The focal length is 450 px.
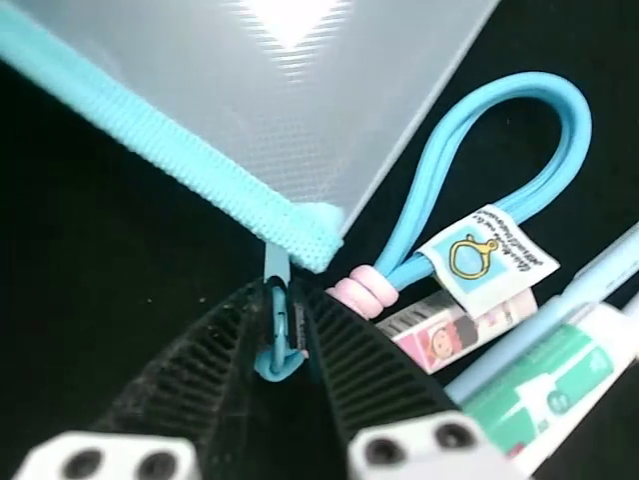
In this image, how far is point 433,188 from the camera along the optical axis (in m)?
0.139

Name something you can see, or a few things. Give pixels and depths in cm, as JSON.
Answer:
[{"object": "blue loop strap", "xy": [479, 170], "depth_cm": 15.3}]

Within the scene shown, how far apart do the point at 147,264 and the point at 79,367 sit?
0.108 feet

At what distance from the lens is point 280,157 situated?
0.451 ft

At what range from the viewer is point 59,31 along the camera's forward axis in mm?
123

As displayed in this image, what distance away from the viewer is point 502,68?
154 millimetres

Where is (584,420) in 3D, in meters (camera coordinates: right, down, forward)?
(0.099, 0.068, 0.166)

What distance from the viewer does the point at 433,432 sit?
7.9 cm

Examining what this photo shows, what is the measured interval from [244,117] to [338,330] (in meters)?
0.069

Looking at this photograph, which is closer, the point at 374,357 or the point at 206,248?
the point at 374,357

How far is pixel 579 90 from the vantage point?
6.35 inches

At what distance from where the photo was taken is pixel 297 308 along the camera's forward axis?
121 millimetres

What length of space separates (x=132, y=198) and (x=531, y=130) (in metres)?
0.132

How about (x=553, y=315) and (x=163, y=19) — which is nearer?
(x=163, y=19)

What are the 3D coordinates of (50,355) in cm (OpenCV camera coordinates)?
(-7.1, 3.3, 12.3)

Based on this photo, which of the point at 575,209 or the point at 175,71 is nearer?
the point at 175,71

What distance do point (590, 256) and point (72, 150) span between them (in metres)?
0.173

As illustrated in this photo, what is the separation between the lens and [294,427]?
139 mm
